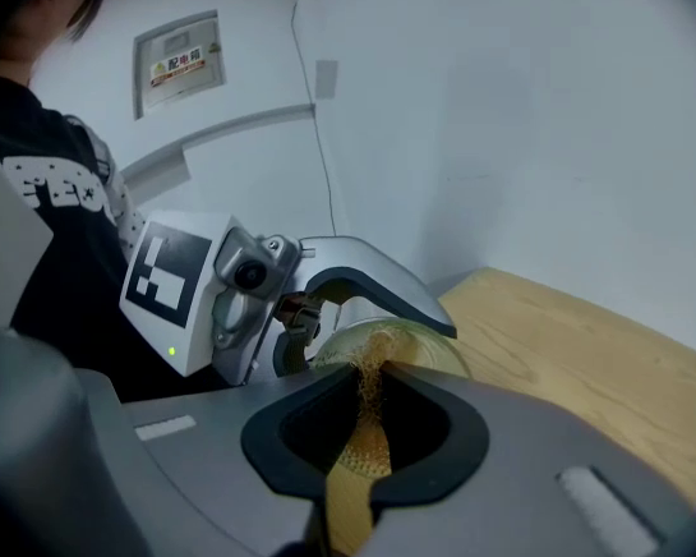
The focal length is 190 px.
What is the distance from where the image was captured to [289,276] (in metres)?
0.12

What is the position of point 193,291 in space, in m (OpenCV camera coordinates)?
(-0.085, 0.008, 0.093)

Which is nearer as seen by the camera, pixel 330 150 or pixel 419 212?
pixel 419 212

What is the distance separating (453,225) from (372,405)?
587 mm

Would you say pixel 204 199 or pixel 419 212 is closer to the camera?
pixel 419 212

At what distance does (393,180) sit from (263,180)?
62.8cm

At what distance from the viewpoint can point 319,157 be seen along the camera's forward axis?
2.915 feet

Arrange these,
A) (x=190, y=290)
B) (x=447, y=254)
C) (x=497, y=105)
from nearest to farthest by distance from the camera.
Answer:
(x=190, y=290) < (x=497, y=105) < (x=447, y=254)

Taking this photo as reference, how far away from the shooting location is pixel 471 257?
523 millimetres

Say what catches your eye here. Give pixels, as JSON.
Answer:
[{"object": "thin yellow-brown sponge", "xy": [364, 445]}]

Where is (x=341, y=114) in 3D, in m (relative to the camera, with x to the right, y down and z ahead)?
(-0.048, -0.766, 0.734)

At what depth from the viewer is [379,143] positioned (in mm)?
638

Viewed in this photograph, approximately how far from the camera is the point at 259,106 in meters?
0.70

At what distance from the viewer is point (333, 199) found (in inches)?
38.85

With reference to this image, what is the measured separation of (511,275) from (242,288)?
1.940 ft

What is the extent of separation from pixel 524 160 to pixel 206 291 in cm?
55.1

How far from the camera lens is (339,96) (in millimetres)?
687

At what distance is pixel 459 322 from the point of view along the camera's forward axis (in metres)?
0.35
